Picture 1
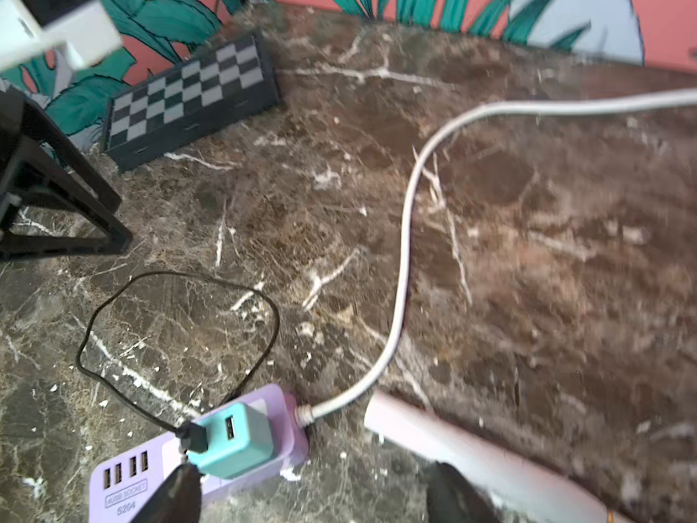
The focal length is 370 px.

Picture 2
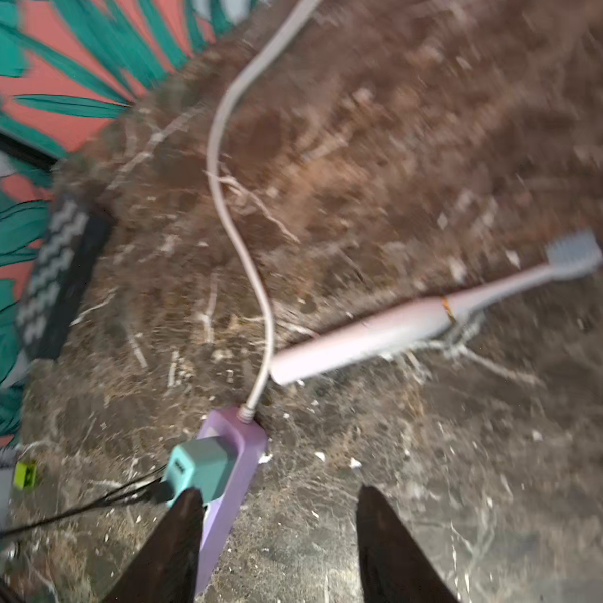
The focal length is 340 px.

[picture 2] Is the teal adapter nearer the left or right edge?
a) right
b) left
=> b
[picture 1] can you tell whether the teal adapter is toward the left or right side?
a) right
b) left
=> b
